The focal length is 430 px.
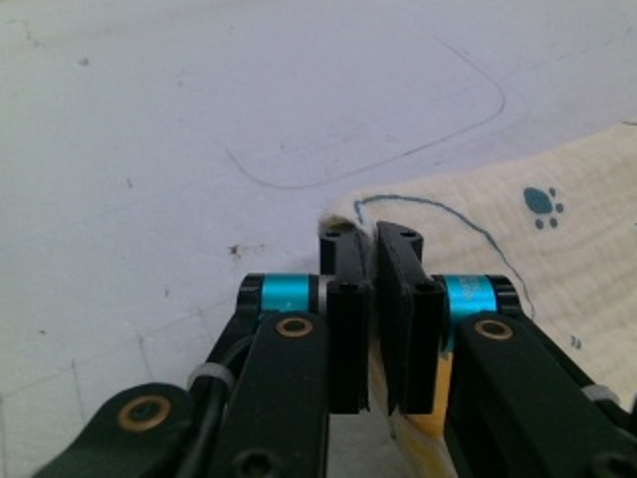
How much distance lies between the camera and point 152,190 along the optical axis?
0.175 meters

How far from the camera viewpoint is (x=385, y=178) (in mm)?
182

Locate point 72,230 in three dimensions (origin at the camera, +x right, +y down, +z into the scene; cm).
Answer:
(-9.2, -0.3, 16.2)

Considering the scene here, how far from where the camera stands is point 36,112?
204mm

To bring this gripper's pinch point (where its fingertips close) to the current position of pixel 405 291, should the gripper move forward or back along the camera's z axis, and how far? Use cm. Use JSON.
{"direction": "back", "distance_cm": 3.4}

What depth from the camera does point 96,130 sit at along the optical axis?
19.7 centimetres

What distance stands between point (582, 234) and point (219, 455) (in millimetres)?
173

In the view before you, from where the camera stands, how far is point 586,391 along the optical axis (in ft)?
0.199

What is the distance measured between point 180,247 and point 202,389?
0.336ft

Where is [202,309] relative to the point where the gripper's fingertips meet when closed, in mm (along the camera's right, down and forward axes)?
(-49, 16, 29)

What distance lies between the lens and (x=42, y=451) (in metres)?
0.116

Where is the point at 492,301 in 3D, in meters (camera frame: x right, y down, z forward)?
(0.032, 0.012, 0.080)

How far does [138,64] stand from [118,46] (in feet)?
0.078

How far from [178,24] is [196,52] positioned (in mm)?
35

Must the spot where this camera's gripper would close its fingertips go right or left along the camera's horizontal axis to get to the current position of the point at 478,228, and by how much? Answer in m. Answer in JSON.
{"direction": "right", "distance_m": 0.052}

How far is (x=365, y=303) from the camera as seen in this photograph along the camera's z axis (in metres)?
0.080

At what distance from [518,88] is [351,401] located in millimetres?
206

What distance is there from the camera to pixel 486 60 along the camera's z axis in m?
0.241

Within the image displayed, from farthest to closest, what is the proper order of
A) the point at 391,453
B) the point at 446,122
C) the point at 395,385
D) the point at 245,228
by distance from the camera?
1. the point at 446,122
2. the point at 245,228
3. the point at 391,453
4. the point at 395,385

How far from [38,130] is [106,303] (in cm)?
10.5

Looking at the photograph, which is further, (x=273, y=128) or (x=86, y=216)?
(x=273, y=128)

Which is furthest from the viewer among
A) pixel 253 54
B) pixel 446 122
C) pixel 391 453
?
pixel 253 54

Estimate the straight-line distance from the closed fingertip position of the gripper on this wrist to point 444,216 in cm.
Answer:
7.2

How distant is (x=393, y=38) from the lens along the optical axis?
0.253 m

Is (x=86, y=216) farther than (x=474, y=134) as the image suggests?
No

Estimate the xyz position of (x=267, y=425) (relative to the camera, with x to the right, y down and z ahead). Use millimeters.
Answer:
(-6, 22, 51)

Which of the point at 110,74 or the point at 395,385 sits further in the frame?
the point at 110,74
